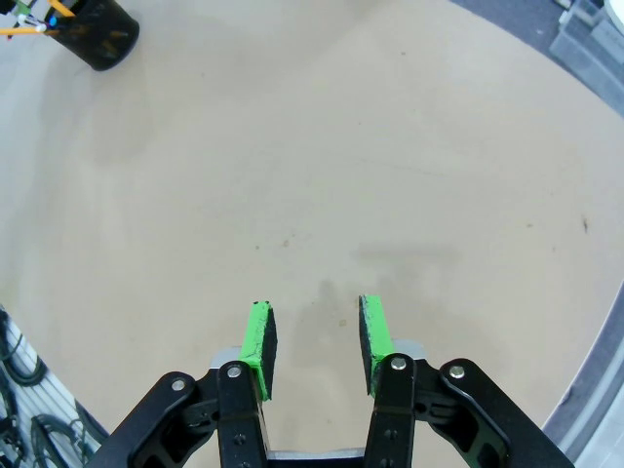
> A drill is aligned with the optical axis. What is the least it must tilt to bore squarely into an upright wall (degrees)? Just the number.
81
